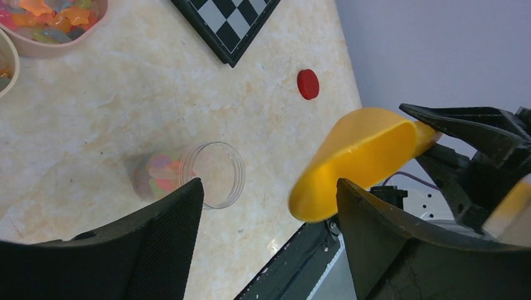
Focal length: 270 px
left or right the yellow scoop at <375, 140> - Right
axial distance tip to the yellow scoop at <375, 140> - 28mm
